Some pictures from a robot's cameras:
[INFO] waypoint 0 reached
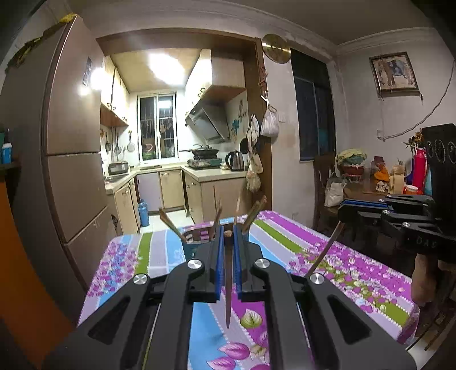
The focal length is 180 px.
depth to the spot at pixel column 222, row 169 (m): 1.98
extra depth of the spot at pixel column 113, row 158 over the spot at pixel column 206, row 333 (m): 2.43
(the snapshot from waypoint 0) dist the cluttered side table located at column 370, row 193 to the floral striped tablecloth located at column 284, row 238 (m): 0.85
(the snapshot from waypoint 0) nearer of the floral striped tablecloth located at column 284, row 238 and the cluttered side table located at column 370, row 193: floral striped tablecloth
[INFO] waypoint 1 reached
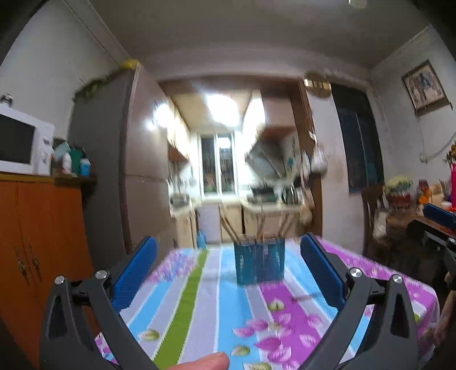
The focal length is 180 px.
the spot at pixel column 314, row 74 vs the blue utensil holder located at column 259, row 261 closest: blue utensil holder located at column 259, row 261
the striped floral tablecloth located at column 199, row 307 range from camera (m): 0.36
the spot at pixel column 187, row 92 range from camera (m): 1.62
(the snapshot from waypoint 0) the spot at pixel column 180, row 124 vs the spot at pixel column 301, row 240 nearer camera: spot at pixel column 301, row 240
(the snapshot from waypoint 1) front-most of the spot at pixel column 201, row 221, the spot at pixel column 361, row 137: spot at pixel column 361, row 137
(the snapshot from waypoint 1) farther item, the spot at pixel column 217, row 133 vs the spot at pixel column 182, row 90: spot at pixel column 217, row 133
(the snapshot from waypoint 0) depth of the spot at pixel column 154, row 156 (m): 3.19
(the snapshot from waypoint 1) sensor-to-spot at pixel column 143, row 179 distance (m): 0.90
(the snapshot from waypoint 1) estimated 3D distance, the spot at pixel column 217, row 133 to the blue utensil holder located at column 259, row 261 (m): 3.55
